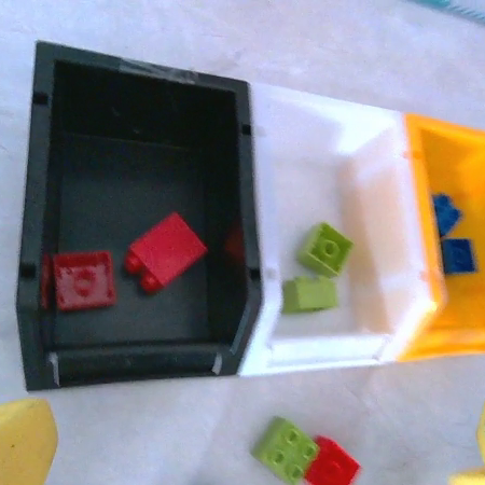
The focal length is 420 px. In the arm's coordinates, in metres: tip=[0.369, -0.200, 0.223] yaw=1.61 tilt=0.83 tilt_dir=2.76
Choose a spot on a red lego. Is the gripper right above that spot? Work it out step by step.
Red lego: at (168, 248)
Where the gripper would land: (134, 398)
Offset right in the picture ≈ 0.009 m
Offset up in the picture ≈ 0.091 m
Picture right, in the arm's axes = (cos(yaw), sin(yaw)) = (cos(1.61), sin(1.61)) = (-0.039, 0.999)
Picture up, in the arm's axes = (-sin(yaw), cos(yaw)) = (-0.999, -0.039)
Move = offset right × picture right + offset up × picture up = 0.009 × (-0.039, 0.999) + 0.091 × (-0.999, -0.039) = (-0.091, 0.005) m
Target = tip + move = (0.369, -0.200) + (-0.091, 0.005) = (0.278, -0.195) m
Length of the move = √((-0.091)² + 0.005²) = 0.091 m
Lined up (within 0.02 m)? 0.091 ≥ 0.02, so no
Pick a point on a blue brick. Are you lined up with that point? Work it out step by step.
Blue brick: at (456, 250)
Where the gripper would land: (134, 398)
Offset right in the picture ≈ 0.261 m
Offset up in the picture ≈ 0.122 m
Picture right, in the arm's axes = (cos(yaw), sin(yaw)) = (cos(1.61), sin(1.61)) = (-0.039, 0.999)
Picture up, in the arm's axes = (-sin(yaw), cos(yaw)) = (-0.999, -0.039)
Move = offset right × picture right + offset up × picture up = 0.261 × (-0.039, 0.999) + 0.122 × (-0.999, -0.039) = (-0.132, 0.256) m
Target = tip + move = (0.369, -0.200) + (-0.132, 0.256) = (0.237, 0.056) m
Length of the move = √((-0.132)² + 0.256²) = 0.288 m
Lined up (within 0.02 m)? 0.288 ≥ 0.02, so no
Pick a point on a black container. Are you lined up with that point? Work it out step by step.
Black container: at (137, 142)
Where the gripper would land: (134, 398)
Offset right in the picture ≈ -0.014 m
Offset up in the picture ≈ 0.178 m
Picture right, in the arm's axes = (cos(yaw), sin(yaw)) = (cos(1.61), sin(1.61)) = (-0.039, 0.999)
Picture up, in the arm's axes = (-sin(yaw), cos(yaw)) = (-0.999, -0.039)
Move = offset right × picture right + offset up × picture up = -0.014 × (-0.039, 0.999) + 0.178 × (-0.999, -0.039) = (-0.177, -0.021) m
Target = tip + move = (0.369, -0.200) + (-0.177, -0.021) = (0.192, -0.221) m
Length of the move = √((-0.177)² + (-0.021)²) = 0.178 m
Lined up (within 0.02 m)? 0.178 ≥ 0.02, so no
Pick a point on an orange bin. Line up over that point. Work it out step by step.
Orange bin: at (460, 162)
Where the gripper would land: (134, 398)
Offset right in the picture ≈ 0.253 m
Offset up in the picture ≈ 0.195 m
Picture right, in the arm's axes = (cos(yaw), sin(yaw)) = (cos(1.61), sin(1.61)) = (-0.039, 0.999)
Picture up, in the arm's axes = (-sin(yaw), cos(yaw)) = (-0.999, -0.039)
Move = offset right × picture right + offset up × picture up = 0.253 × (-0.039, 0.999) + 0.195 × (-0.999, -0.039) = (-0.205, 0.245) m
Target = tip + move = (0.369, -0.200) + (-0.205, 0.245) = (0.164, 0.045) m
Length of the move = √((-0.205)² + 0.245²) = 0.319 m
Lined up before the move (within 0.02 m)? 0.319 ≥ 0.02, so no
